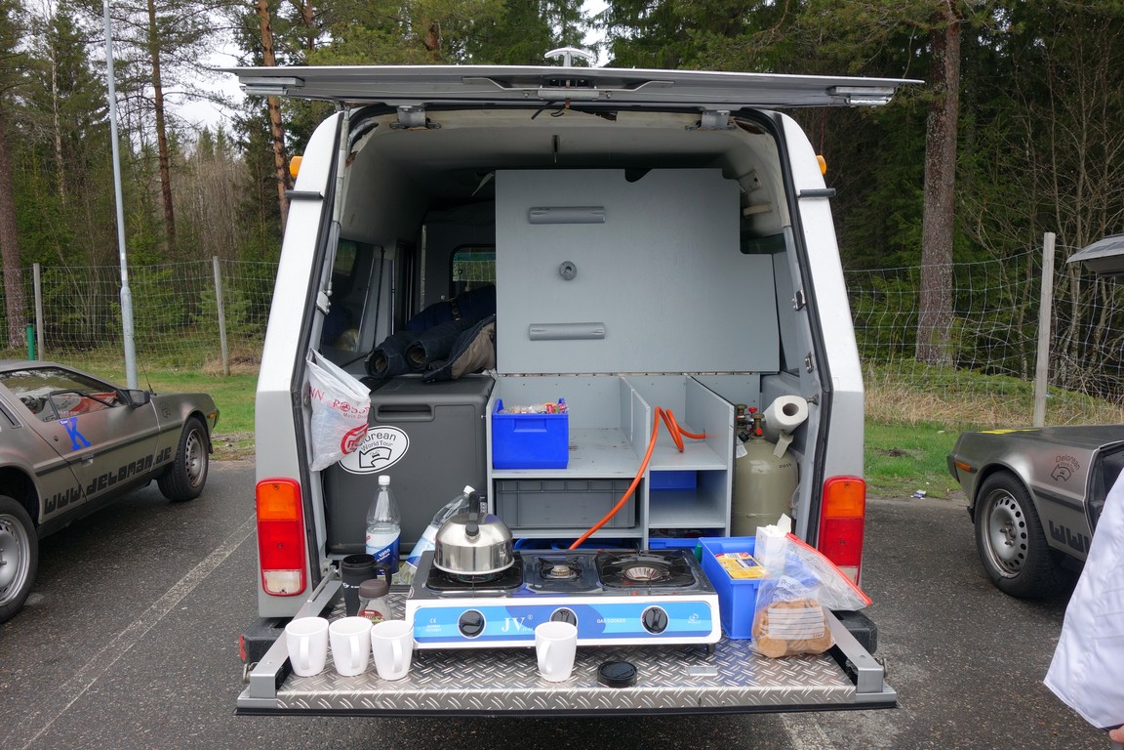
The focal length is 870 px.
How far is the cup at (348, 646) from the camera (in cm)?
178.3
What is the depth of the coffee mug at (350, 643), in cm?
178.3
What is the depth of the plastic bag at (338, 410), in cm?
235.0
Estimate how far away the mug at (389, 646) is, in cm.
184.0
